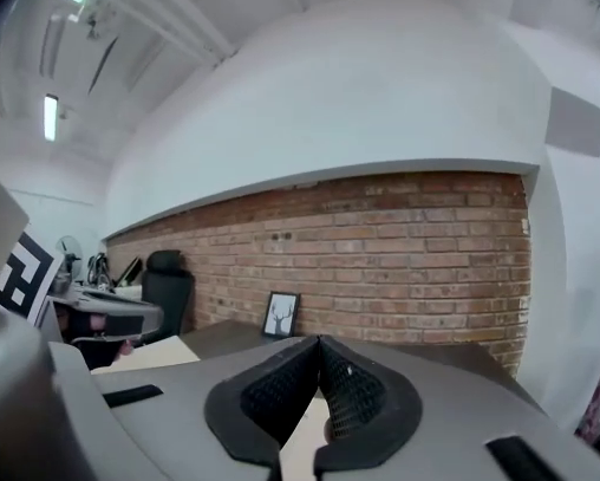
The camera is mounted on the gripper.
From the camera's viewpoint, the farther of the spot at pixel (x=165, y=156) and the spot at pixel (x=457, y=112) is the spot at pixel (x=165, y=156).
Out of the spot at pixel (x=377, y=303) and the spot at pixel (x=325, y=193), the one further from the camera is the spot at pixel (x=325, y=193).
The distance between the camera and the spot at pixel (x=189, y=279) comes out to 108 cm.
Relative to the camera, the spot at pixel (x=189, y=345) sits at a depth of 58 cm.
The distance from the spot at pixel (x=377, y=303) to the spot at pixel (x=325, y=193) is 51 cm.
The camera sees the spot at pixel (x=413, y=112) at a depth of 49 cm.
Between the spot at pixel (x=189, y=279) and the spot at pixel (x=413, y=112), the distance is 147 cm.
